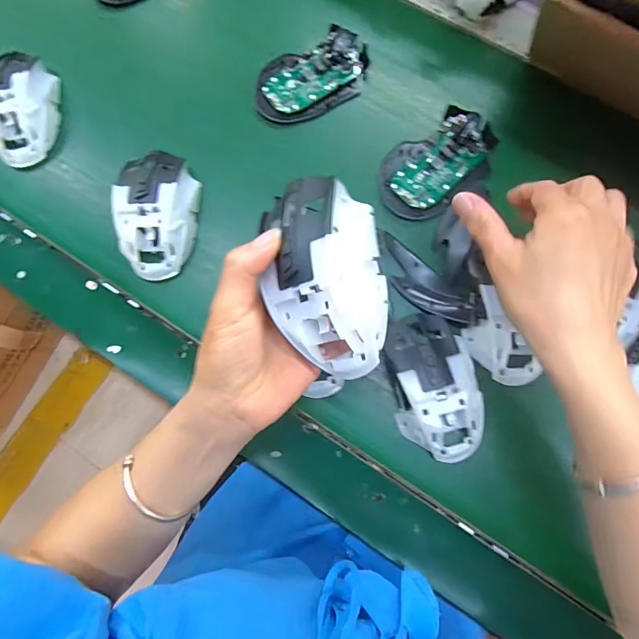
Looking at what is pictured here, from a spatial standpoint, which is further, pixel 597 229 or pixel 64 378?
pixel 64 378

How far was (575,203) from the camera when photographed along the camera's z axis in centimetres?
24.0

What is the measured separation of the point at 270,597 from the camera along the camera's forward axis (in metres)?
0.250

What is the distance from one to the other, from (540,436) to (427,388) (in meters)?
0.109

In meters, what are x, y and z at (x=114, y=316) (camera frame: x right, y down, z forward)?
(-0.180, -0.003, 0.370)

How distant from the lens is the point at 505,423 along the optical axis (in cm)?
35.1

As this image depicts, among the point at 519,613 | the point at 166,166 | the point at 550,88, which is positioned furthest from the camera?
the point at 550,88

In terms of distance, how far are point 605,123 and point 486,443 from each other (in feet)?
1.148

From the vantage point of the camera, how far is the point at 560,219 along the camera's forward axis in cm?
23.9

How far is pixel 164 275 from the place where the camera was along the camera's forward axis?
372mm

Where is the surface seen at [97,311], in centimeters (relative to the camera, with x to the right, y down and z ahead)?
(-19.5, -0.7, 37.1)

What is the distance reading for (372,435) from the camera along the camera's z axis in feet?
1.172

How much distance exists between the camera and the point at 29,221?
39.0 cm

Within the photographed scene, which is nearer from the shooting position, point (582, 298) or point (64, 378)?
point (582, 298)

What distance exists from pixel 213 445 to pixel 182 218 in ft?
0.660

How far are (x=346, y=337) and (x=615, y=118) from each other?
0.408 m

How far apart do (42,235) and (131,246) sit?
10.2 centimetres

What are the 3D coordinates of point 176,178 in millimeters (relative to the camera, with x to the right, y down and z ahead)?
(-125, -122, 366)

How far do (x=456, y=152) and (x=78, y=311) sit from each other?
0.366m

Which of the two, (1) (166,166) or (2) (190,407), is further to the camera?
(1) (166,166)

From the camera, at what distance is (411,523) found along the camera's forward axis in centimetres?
32.4

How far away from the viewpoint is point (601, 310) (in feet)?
0.777

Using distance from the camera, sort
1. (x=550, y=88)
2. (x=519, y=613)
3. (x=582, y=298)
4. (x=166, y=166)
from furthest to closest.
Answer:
(x=550, y=88) → (x=166, y=166) → (x=519, y=613) → (x=582, y=298)
